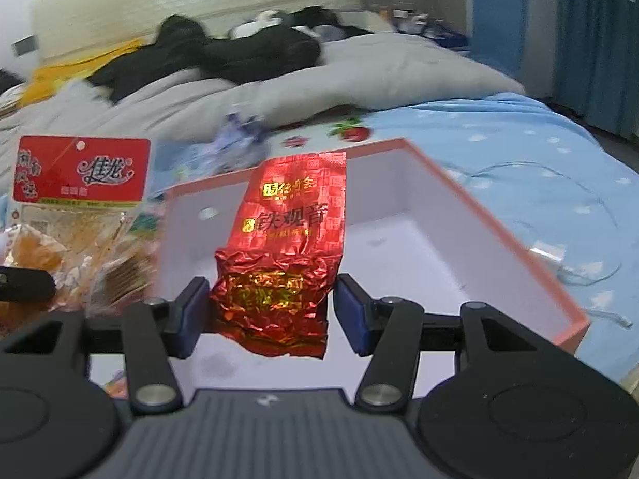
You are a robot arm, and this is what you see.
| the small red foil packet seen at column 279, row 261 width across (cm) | 4.7 |
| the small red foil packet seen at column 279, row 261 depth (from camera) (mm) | 141 |
